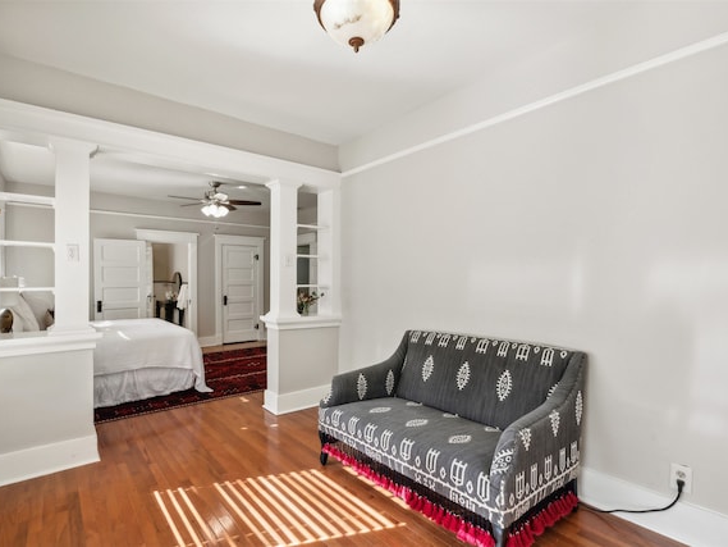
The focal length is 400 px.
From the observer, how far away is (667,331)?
210 centimetres

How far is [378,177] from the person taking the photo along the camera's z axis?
12.7ft

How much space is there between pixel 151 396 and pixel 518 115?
4272mm

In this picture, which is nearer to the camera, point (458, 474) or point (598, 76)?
point (458, 474)

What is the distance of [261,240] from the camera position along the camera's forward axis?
7.98 metres

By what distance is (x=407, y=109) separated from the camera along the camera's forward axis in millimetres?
3486

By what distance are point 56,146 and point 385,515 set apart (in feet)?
10.3

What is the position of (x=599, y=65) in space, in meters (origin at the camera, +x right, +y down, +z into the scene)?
(1.34, -1.19, 2.36)

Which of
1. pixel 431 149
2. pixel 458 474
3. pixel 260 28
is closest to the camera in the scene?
pixel 458 474

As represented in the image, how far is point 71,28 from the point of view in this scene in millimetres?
2314

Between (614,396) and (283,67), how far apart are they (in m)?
2.91

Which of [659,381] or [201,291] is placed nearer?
[659,381]

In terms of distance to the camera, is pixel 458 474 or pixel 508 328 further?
pixel 508 328

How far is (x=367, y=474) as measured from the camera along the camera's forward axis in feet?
8.09

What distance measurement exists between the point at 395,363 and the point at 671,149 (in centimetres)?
213

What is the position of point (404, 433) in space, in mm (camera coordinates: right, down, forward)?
(224, 889, 2254)

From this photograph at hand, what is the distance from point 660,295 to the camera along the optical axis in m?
2.13

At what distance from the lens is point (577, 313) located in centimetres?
244

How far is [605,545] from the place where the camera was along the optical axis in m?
2.00

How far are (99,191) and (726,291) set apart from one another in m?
7.38

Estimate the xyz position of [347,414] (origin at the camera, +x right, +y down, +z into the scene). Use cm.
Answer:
(-11, 90, 258)

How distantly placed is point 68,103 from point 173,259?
652 centimetres

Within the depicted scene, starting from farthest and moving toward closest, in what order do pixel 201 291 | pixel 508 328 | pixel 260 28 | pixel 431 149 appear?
pixel 201 291 > pixel 431 149 > pixel 508 328 > pixel 260 28
